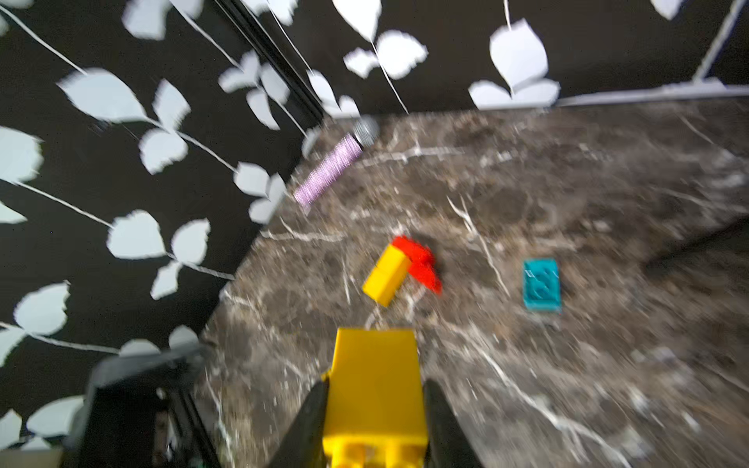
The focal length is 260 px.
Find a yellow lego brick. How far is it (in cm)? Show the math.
Pixel: (375, 418)
Edge pixels: (327, 398), (422, 398)
Span in pixels = 422 - 327 = 95 px
Physical span: about 3.1 cm
Depth = focal length * physical span / span in pixels = 260 * 3.1 / 95 = 8.5 cm
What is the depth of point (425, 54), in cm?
46.7
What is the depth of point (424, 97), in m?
0.552
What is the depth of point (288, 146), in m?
0.740
